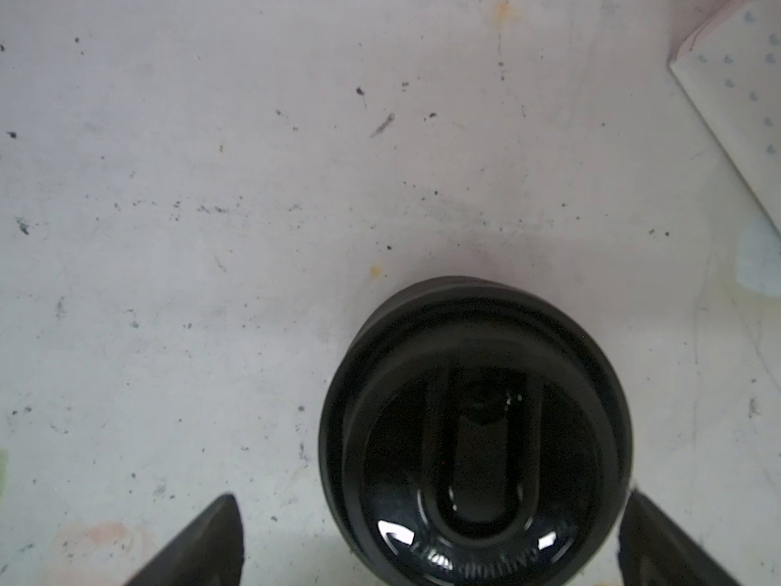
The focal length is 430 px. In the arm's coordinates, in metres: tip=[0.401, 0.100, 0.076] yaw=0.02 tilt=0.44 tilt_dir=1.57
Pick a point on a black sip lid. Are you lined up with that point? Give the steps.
Black sip lid: at (474, 434)
Spot straight below the gripper: (425, 482)
Offset right in the image ≈ 0.013 m
Offset up in the image ≈ 0.012 m
Image right, in the arm's axes = (cos(yaw), sin(yaw)) = (cos(0.02), sin(0.02)) = (1.000, 0.020)
Image up, in the arm's axes = (-sin(yaw), cos(yaw)) = (-0.020, 1.000)
Move = offset right × image right + offset up × image up = 0.013 × (1.000, 0.020) + 0.012 × (-0.020, 1.000) = (0.013, 0.012) m
Target = tip + move = (0.401, 0.100) + (0.013, 0.012) = (0.414, 0.112) m
Length of the move = √(0.013² + 0.012²) = 0.018 m
Lined up (within 0.02 m)? 0.018 < 0.02, so yes
